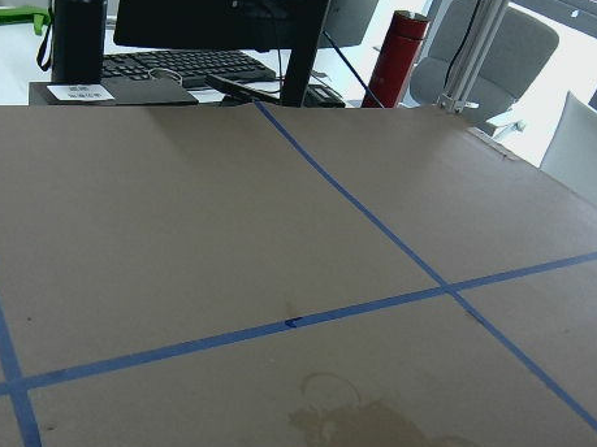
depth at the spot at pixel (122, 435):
35.3 cm
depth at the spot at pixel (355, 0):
107.4 cm
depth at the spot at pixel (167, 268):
49.8 cm
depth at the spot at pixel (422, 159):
85.1 cm
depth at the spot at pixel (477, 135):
99.7 cm
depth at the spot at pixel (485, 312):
57.8 cm
